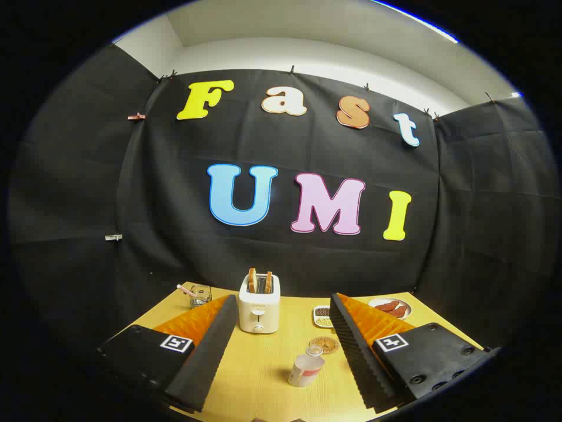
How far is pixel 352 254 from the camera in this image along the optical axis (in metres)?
0.880

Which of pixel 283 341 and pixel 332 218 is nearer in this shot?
pixel 283 341

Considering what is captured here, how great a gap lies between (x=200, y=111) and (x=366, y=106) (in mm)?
931

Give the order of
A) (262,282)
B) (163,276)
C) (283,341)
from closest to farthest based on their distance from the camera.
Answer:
(283,341)
(262,282)
(163,276)

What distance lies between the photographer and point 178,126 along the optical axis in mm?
796

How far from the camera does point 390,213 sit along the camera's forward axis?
902 mm

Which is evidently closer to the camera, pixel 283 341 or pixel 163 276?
pixel 283 341

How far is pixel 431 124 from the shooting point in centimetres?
94.7

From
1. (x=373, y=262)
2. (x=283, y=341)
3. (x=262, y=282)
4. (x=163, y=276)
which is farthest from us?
(x=373, y=262)

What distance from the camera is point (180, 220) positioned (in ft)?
2.605

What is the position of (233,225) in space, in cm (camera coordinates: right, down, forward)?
(-21.1, 7.4, 82.5)

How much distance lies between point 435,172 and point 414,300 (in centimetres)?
92.7

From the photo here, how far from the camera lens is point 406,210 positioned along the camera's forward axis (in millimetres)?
913

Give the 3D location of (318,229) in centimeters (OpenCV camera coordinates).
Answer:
(17.0, 9.6, 86.2)

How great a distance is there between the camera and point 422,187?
92.7 cm

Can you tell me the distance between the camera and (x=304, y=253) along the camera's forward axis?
0.856 metres

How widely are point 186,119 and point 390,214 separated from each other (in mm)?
1211

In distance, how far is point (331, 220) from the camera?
866 mm

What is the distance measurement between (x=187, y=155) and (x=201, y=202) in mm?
274

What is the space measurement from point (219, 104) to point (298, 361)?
1.178m

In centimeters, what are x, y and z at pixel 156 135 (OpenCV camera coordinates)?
(-65.9, -46.7, 78.1)

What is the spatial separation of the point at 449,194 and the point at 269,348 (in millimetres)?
1363

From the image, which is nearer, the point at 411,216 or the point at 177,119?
the point at 177,119
